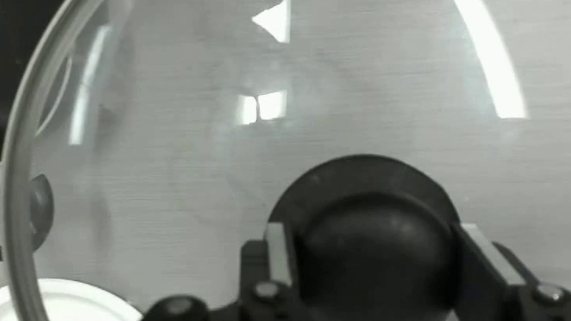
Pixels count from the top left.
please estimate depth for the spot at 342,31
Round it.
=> Approximately 49cm
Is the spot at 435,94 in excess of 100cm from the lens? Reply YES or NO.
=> NO
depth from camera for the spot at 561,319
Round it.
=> Approximately 12cm
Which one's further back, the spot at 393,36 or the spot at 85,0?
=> The spot at 393,36
